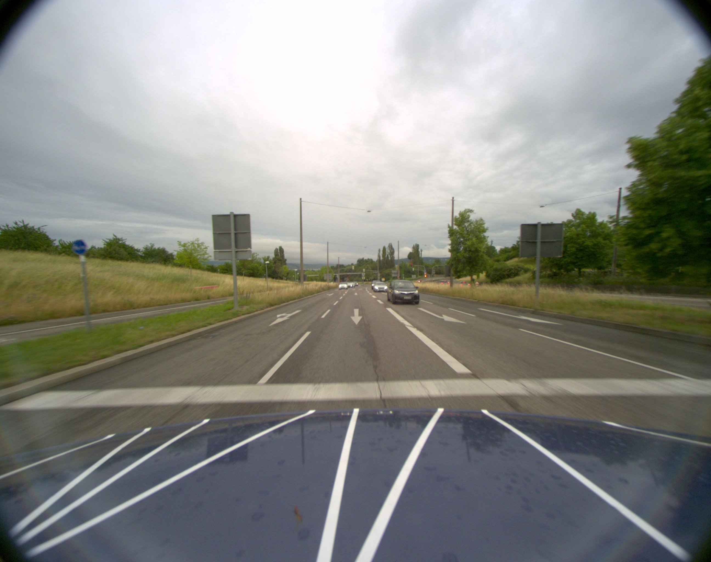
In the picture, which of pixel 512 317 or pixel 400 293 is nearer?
pixel 512 317

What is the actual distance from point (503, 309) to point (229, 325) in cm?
1385

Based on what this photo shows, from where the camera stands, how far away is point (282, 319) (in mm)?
10964

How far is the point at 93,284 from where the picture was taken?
1501 cm

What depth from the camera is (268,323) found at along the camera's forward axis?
10153 mm

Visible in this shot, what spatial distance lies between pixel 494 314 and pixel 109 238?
8714 centimetres

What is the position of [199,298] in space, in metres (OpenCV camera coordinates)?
(-11.87, 1.14, 18.87)

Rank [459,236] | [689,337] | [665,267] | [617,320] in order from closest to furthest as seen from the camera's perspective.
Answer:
1. [689,337]
2. [665,267]
3. [617,320]
4. [459,236]

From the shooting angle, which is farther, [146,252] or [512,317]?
[146,252]

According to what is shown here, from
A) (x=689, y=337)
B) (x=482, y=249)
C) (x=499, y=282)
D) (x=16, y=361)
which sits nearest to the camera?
(x=16, y=361)

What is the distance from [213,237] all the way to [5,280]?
1039 cm

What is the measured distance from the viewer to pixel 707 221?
24.1ft

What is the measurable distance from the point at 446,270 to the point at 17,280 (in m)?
34.4

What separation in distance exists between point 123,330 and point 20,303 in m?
5.91

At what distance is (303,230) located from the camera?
31.4m

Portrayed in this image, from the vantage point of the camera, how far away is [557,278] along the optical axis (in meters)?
39.3

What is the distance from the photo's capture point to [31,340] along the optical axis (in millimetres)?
6937

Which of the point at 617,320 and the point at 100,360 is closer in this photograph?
the point at 100,360

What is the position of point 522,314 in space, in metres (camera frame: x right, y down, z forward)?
(8.30, 1.52, 12.53)

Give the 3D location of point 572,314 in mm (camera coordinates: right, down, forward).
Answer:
(9475, 1372, 10996)

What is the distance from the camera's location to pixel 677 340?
21.4 ft

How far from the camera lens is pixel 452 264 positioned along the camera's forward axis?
2568 cm

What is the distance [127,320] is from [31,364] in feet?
21.0
